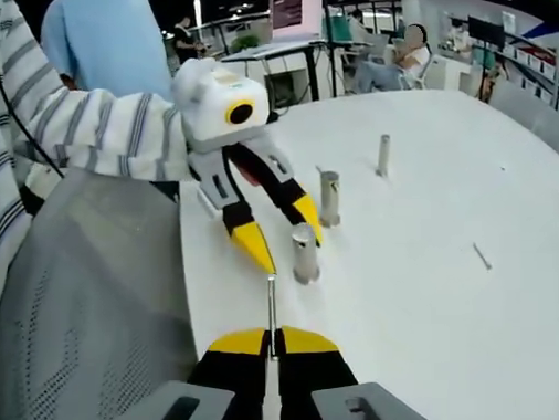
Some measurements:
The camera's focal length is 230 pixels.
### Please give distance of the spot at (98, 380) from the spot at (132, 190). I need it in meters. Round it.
Approx. 0.25 m.

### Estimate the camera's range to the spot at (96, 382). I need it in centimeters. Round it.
Approx. 10 cm.

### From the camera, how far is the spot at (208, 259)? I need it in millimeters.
Approx. 258 mm.

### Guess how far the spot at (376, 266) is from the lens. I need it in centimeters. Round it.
Approx. 22 cm.

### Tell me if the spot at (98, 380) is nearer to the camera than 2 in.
No.

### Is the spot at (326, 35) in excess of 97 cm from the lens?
Yes.

